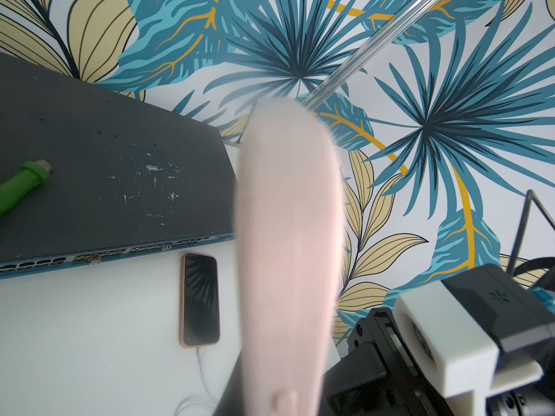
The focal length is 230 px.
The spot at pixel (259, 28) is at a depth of 48.1 centimetres.
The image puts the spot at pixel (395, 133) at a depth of 63.4 centimetres.
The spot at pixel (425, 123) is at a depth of 59.7 centimetres.
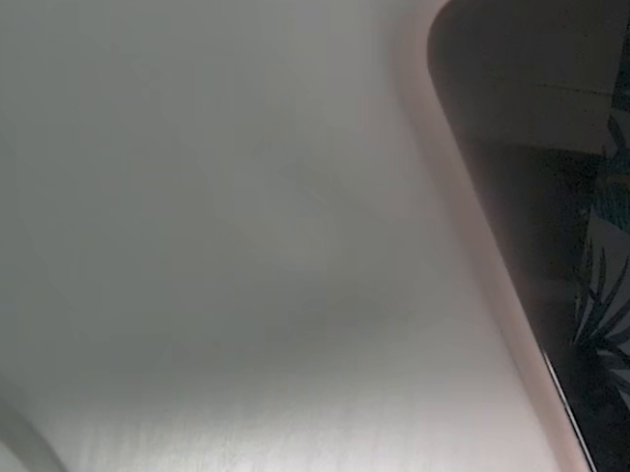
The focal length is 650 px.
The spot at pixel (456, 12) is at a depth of 12.6 centimetres.
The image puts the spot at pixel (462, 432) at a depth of 14.5 centimetres.
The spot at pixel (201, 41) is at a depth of 12.8 centimetres.
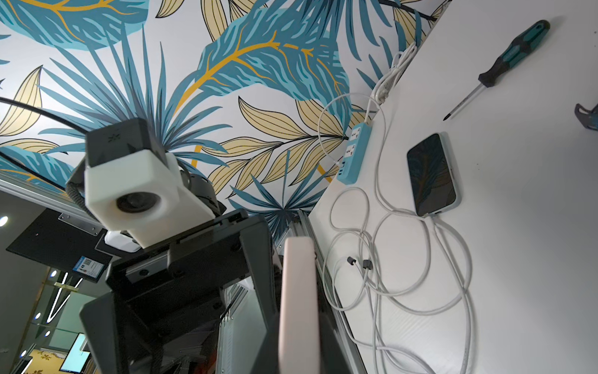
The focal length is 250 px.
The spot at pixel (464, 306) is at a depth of 32.6 centimetres.
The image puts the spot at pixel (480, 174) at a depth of 37.6 centimetres.
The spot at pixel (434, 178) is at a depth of 43.2 centimetres.
